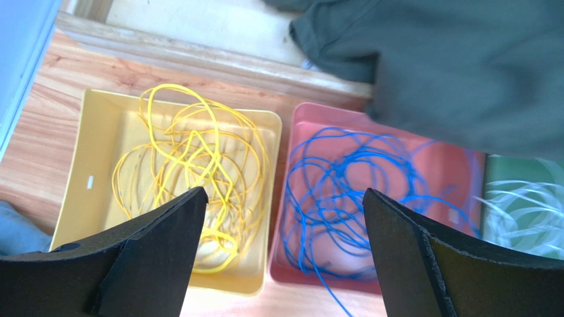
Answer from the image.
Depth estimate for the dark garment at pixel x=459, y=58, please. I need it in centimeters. 23 cm
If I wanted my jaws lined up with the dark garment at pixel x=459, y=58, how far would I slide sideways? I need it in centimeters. right 14 cm
